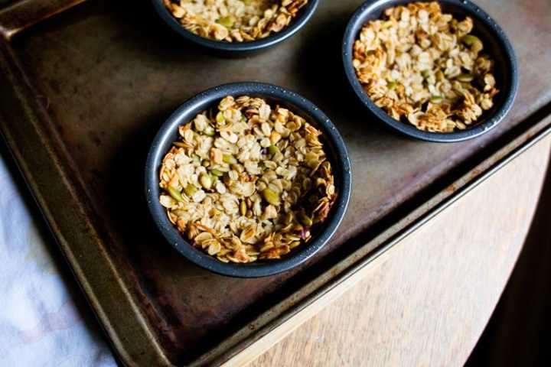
Prompt: How far back from the lens is the granola tart at column 246, row 181? Measure in inches.
Response: 16.7 inches

Prompt: Please work out how wide the granola tart at column 246, row 181 is. Measure in inches.
Response: 3.5 inches

